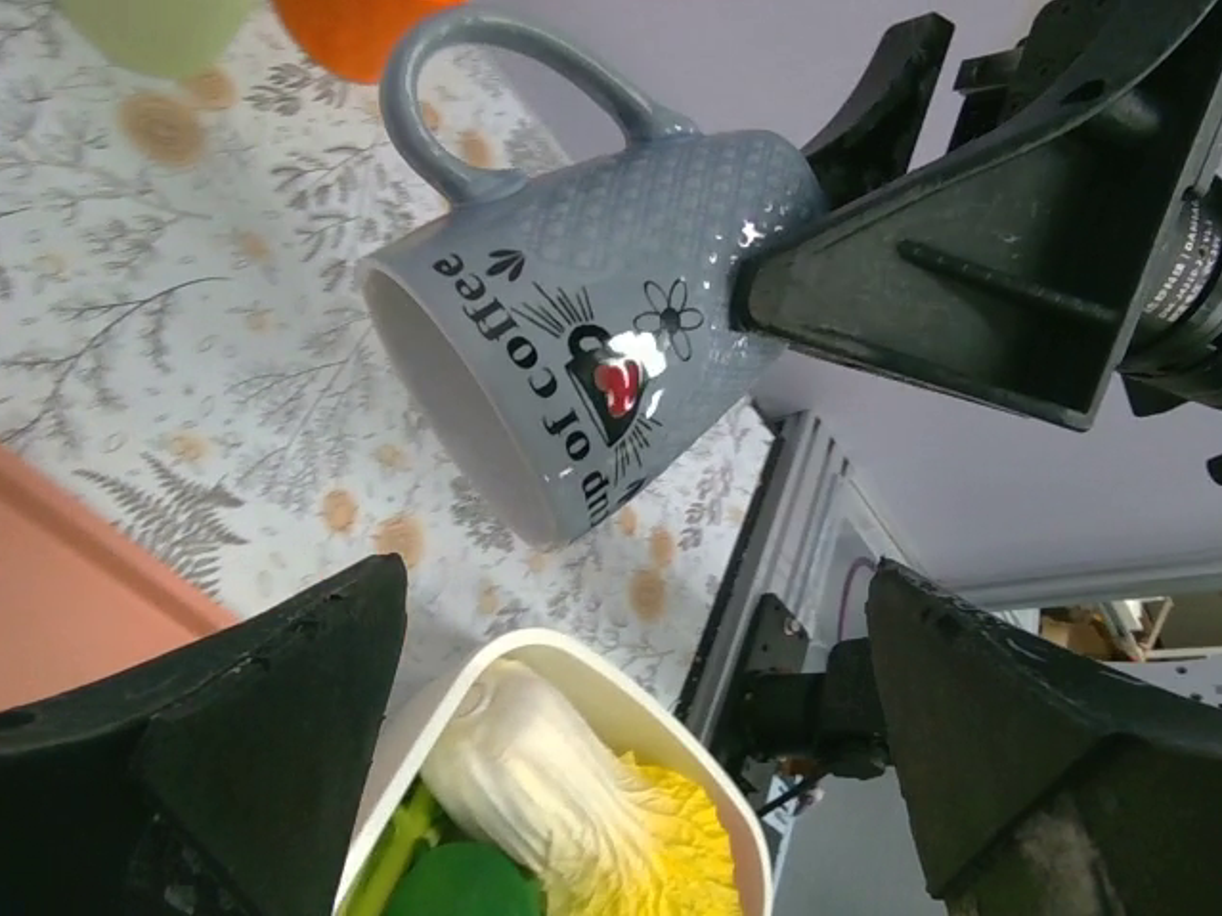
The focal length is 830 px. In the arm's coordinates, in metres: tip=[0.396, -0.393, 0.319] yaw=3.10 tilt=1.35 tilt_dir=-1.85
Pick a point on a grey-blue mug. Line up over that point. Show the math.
Grey-blue mug: at (572, 360)
Going straight down, the gripper lands at: (114, 686)
Error right in the image ≈ -0.019 m (measured parallel to the ground, though from here the point appears right of the landing spot)
Error up in the image ≈ 0.033 m
Image right, in the arm's axes = (cos(yaw), sin(yaw)) = (cos(3.10), sin(3.10)) = (-0.999, 0.042)
Image up, in the arm's axes = (-sin(yaw), cos(yaw)) = (-0.042, -0.999)
Move = error right · image right + error up · image up = -0.019 · (-0.999, 0.042) + 0.033 · (-0.042, -0.999) = (0.018, -0.034) m
Target = tip + move = (0.396, -0.393) + (0.018, -0.034) = (0.414, -0.427) m
Length of the move = √(0.018² + (-0.034)²) = 0.038 m
Already lined up (within 0.02 m)? 0.038 ≥ 0.02, so no
